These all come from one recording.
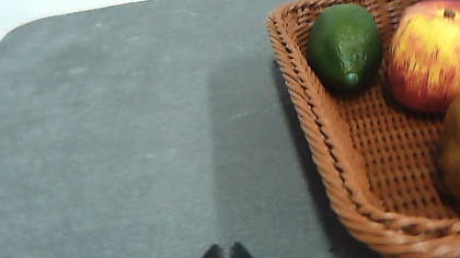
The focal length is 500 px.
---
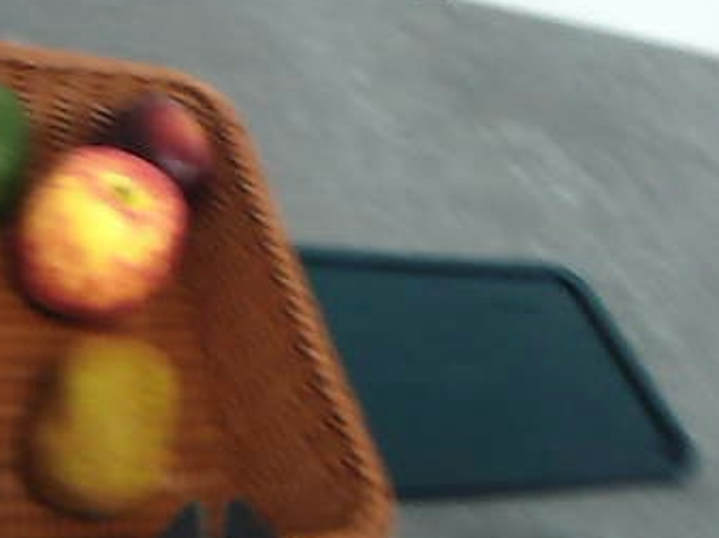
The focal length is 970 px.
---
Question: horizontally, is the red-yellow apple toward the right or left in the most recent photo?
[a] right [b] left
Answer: [b]

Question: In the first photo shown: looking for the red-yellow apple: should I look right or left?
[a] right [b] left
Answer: [a]

